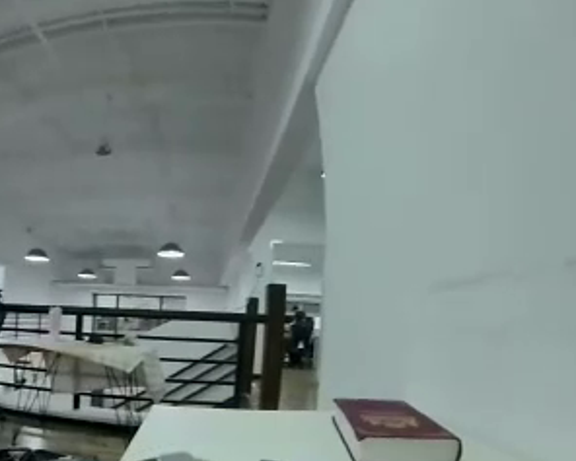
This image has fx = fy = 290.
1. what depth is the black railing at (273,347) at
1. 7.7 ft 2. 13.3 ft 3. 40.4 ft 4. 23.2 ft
1
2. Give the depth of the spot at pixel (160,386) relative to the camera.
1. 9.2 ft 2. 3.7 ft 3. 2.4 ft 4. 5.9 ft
4
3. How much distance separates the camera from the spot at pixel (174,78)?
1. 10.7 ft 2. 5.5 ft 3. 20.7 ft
1
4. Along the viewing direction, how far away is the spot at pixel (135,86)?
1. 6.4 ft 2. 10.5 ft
2
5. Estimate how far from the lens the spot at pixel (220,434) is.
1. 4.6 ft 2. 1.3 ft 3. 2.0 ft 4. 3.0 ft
2
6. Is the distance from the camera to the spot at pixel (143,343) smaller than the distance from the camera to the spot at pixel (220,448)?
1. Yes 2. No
2
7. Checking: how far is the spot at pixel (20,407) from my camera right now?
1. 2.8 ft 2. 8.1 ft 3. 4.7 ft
3
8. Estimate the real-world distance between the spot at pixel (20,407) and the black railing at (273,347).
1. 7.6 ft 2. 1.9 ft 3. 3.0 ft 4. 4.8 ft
1
